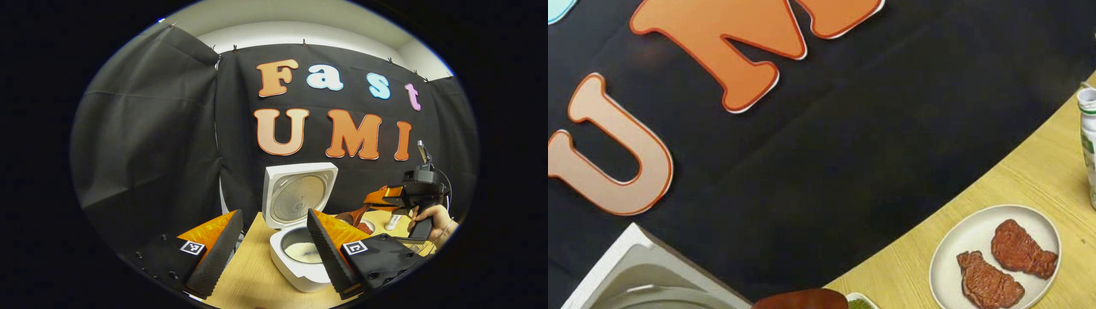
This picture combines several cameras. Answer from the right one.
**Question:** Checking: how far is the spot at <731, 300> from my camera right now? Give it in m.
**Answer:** 0.237

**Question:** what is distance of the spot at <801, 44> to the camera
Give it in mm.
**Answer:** 508

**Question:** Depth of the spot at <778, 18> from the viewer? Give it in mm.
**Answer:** 487

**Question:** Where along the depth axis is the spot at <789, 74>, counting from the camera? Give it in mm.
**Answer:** 527

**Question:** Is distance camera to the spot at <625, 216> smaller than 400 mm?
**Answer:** no

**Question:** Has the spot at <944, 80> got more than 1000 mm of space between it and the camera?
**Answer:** no

